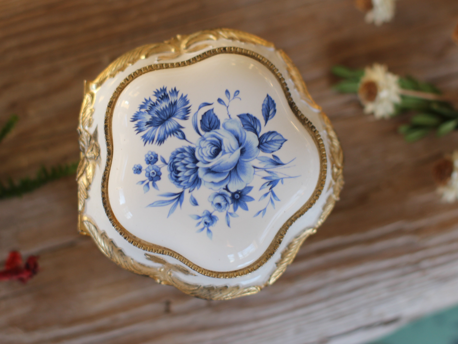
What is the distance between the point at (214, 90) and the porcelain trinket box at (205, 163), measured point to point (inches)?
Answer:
1.2 in
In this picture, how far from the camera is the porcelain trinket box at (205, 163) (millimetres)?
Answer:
157 mm
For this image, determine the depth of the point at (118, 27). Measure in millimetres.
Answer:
210 mm
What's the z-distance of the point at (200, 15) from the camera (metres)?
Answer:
0.213 m
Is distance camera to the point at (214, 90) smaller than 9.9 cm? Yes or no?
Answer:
no
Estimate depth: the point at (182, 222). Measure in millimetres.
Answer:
159 mm
